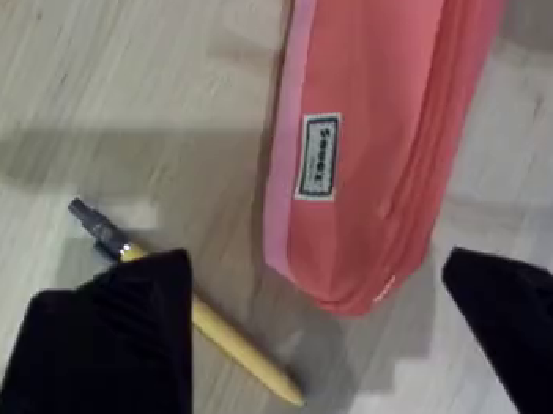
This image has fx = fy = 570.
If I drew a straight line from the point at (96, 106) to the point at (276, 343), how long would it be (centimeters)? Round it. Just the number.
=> 14
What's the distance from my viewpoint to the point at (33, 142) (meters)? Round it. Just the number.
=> 0.26
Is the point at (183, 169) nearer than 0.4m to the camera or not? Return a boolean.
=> true
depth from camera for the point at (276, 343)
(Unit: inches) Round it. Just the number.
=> 11
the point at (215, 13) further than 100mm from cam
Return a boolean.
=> true
